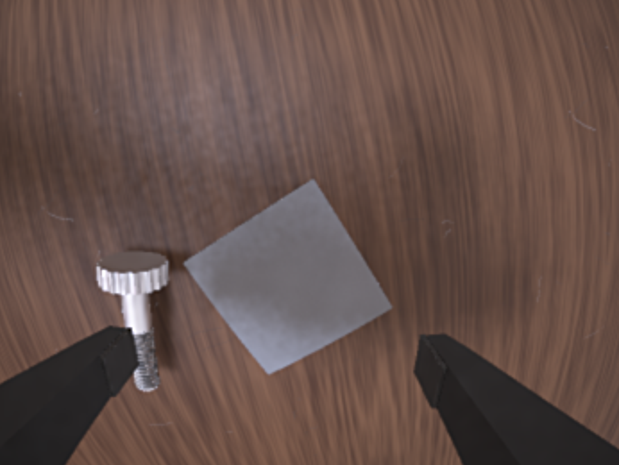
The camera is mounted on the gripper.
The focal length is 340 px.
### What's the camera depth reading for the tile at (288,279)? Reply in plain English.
The tile at (288,279) lies at roughly 17.9 centimeters from the camera.

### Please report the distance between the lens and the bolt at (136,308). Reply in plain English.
The distance between the lens and the bolt at (136,308) is 15.7 centimeters.

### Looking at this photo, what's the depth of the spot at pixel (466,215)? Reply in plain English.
Along the camera's viewing axis, the spot at pixel (466,215) is 17.6 centimeters out.

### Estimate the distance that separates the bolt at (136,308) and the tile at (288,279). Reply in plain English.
distance from the bolt at (136,308) to the tile at (288,279) is roughly 8.2 centimeters

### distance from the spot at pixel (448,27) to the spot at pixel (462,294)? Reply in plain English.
The estimated distance from the spot at pixel (462,294) to the spot at pixel (448,27) is 15.2 centimeters.

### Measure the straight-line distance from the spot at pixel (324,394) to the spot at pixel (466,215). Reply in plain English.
The estimated distance from the spot at pixel (466,215) to the spot at pixel (324,394) is 13.7 centimeters.

